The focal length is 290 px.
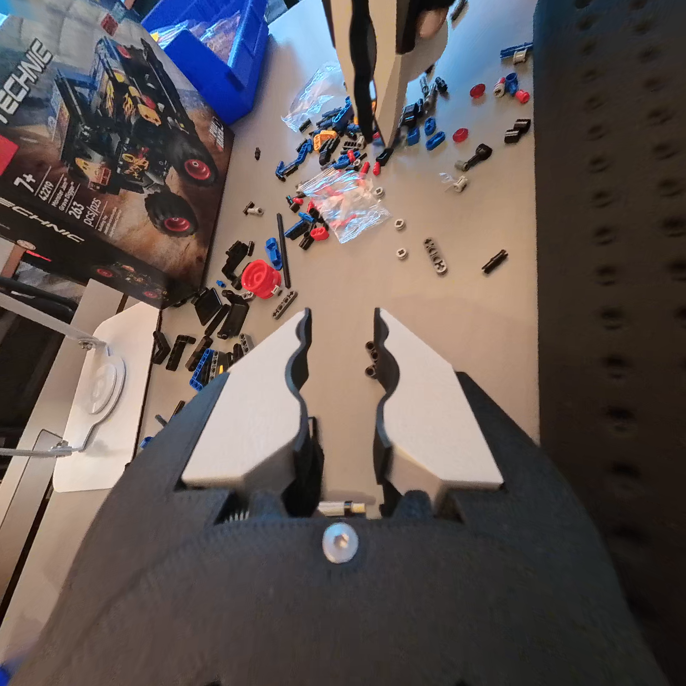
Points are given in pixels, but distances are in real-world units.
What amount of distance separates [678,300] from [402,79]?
210 millimetres

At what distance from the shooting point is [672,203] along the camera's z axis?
130 mm

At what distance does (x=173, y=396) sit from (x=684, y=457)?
0.356 metres

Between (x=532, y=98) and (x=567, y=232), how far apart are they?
12.8 centimetres

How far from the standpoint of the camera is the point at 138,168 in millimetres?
282

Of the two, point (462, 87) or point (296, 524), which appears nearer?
point (296, 524)

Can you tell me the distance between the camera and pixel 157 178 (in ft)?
0.975

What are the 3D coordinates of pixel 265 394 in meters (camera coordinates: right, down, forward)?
(-0.023, 0.015, 0.084)

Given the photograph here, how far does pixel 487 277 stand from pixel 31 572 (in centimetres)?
55.0

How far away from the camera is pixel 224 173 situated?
384 millimetres

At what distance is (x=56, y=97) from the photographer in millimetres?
231

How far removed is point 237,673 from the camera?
37 mm

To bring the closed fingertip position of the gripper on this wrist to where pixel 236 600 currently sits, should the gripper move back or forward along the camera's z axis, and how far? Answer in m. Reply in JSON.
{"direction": "back", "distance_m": 0.109}

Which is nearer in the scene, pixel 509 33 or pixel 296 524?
pixel 296 524

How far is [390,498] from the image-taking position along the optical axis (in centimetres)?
16.7

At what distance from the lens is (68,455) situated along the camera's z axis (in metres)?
0.331

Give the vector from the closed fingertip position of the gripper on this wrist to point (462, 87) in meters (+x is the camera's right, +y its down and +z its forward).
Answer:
(0.098, -0.194, 0.085)

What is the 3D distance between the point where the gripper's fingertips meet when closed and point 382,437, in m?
0.089

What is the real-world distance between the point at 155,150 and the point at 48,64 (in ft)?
0.275

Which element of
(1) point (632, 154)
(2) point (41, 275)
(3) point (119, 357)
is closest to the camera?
(1) point (632, 154)

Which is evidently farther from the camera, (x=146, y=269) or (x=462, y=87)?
(x=146, y=269)

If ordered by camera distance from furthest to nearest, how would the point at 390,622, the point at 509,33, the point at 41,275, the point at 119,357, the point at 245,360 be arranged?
1. the point at 41,275
2. the point at 119,357
3. the point at 509,33
4. the point at 245,360
5. the point at 390,622

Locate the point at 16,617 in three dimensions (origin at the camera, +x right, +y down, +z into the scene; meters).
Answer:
(-0.350, 0.295, 0.309)

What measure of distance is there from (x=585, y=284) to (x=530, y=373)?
0.049 meters

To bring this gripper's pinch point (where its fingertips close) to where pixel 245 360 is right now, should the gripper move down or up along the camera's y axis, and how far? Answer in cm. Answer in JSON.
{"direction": "down", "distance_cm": 2.1}

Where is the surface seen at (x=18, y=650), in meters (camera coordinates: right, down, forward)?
(-0.328, 0.311, 0.291)

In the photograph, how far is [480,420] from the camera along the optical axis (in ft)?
0.251
